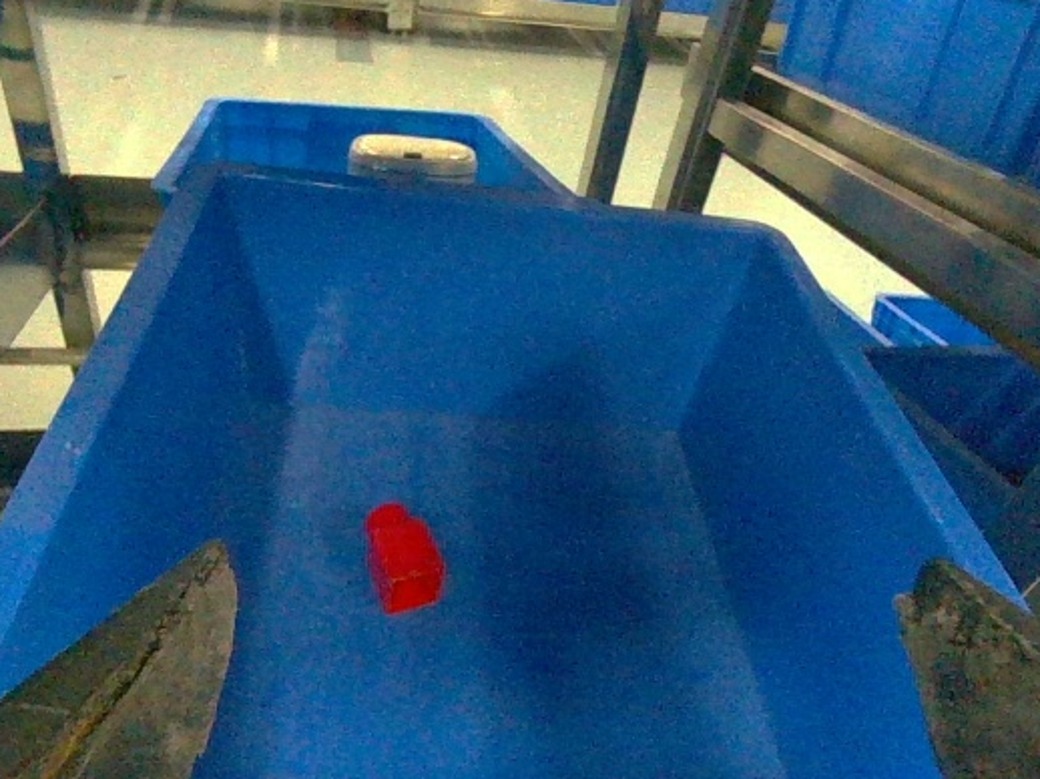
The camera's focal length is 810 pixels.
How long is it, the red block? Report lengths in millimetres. Approximately 65 mm
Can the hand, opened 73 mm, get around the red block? Yes
